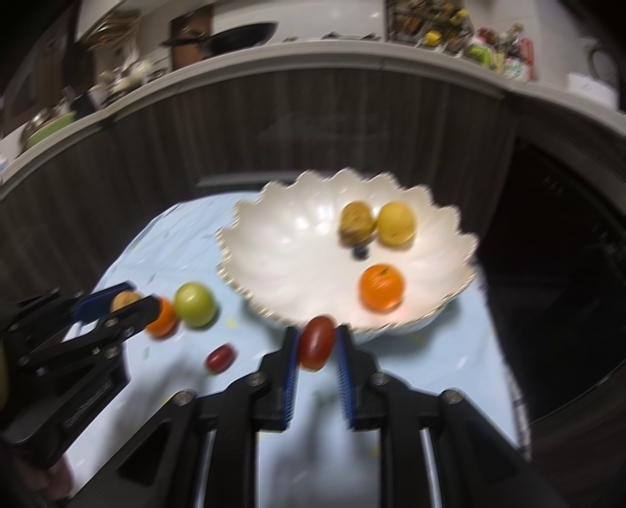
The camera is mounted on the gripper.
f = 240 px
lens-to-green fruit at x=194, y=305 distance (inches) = 8.6
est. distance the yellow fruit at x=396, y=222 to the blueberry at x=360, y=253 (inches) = 2.3
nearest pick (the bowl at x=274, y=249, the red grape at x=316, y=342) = red grape
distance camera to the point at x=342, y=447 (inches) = 5.9
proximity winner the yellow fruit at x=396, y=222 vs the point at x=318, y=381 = point at x=318, y=381
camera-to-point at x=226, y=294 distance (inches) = 10.6
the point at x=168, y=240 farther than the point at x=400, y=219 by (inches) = 2.9
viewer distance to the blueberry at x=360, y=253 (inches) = 11.3
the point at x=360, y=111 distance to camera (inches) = 20.3
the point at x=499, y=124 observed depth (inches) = 17.1
